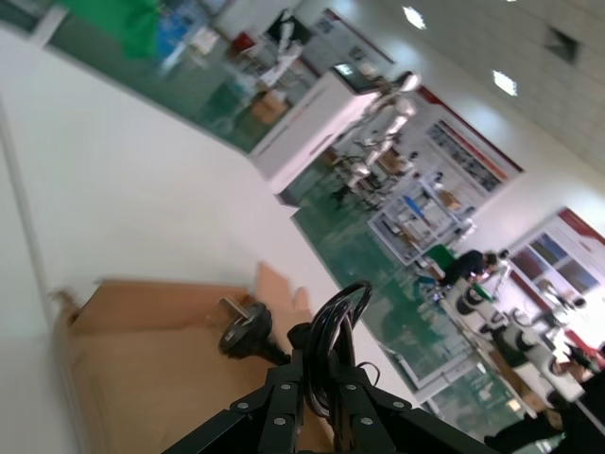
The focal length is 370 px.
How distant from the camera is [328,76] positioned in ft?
7.507

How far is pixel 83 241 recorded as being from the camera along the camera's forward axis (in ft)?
1.122

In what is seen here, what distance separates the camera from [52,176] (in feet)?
1.212

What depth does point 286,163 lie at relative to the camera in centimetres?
232.8

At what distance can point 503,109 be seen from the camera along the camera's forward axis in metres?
6.373

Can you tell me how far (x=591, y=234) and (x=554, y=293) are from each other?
1061mm

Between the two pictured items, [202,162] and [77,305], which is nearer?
[77,305]

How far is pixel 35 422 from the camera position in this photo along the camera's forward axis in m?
0.216

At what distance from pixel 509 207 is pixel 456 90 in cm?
236.5

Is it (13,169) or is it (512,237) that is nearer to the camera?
(13,169)

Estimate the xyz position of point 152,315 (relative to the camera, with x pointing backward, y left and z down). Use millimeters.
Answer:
(-311, 128, 73)

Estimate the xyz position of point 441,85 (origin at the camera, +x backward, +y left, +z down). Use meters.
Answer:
(-6.866, -2.569, -2.671)

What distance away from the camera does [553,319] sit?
204.58 inches

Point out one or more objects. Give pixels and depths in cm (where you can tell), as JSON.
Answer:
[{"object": "brown tray", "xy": [133, 379], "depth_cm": 27.9}, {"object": "cord", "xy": [336, 317]}]

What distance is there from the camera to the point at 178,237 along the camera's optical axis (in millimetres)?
463

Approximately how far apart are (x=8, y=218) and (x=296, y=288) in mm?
412

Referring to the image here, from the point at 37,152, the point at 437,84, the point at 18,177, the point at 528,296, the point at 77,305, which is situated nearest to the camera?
the point at 77,305

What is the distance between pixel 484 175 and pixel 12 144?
272.09 inches
